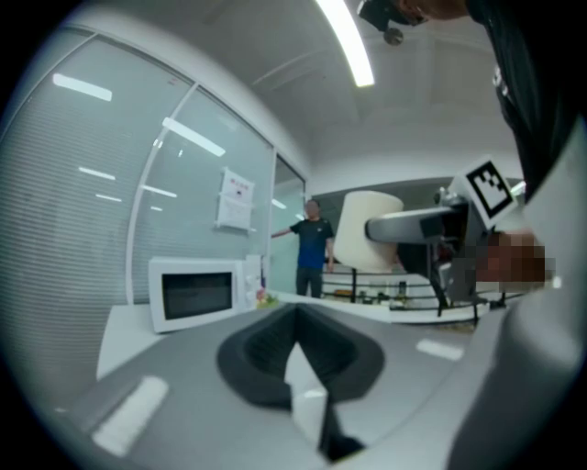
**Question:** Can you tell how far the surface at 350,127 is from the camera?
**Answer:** 220 centimetres from the camera.

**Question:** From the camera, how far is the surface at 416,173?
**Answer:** Estimated at 158 centimetres.

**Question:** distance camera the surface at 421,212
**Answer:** 11 centimetres, roughly.

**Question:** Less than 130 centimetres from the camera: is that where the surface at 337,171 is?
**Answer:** no

